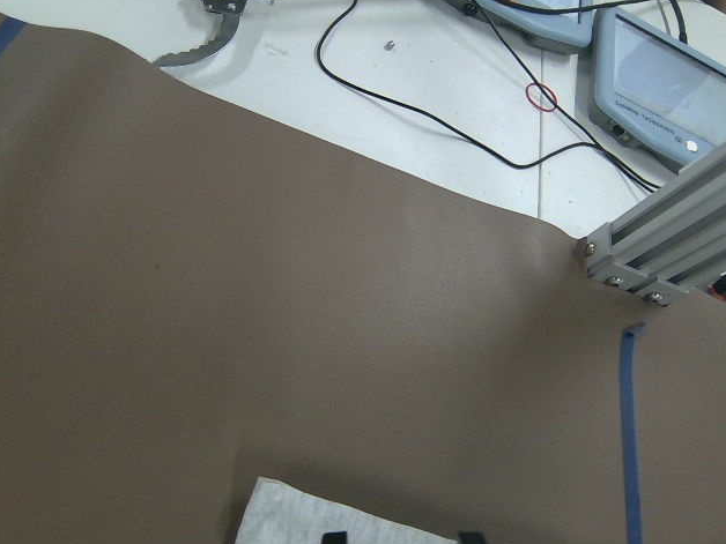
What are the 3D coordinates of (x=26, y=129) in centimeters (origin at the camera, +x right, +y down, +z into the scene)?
(-16.7, -7.1, 26.6)

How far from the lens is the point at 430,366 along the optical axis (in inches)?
11.18

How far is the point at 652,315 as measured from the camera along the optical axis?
0.355 meters

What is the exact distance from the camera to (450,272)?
0.316m

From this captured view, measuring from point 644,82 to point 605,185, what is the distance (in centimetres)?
16.5

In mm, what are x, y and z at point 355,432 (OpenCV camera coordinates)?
(-4, 76, 255)

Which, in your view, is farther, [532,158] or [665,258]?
[532,158]

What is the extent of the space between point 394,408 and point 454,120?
0.354 m

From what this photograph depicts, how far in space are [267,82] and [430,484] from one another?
1.200 feet

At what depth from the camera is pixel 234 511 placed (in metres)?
0.224

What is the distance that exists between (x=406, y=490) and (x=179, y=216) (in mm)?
175

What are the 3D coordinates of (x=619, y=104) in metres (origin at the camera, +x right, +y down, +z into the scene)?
(0.283, -0.186, 0.592)

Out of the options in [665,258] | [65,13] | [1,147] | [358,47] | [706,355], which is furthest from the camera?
[358,47]

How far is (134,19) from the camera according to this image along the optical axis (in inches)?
17.89

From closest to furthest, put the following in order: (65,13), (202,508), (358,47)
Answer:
(202,508), (65,13), (358,47)

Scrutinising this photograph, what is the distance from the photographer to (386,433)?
0.853 feet

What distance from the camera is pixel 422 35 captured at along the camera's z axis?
0.577 meters

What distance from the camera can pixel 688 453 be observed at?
0.316 metres

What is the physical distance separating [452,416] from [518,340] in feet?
0.216

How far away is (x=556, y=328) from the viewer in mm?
324

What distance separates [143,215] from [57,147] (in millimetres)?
55

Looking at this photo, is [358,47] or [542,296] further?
[358,47]

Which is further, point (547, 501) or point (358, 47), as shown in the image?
point (358, 47)
